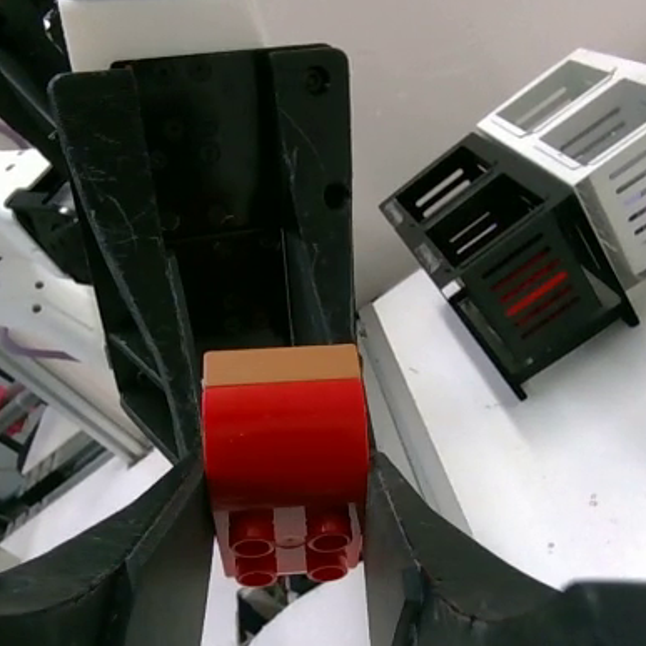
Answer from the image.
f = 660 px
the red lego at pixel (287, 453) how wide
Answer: 3.2 centimetres
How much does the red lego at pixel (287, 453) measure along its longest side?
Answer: 5.1 centimetres
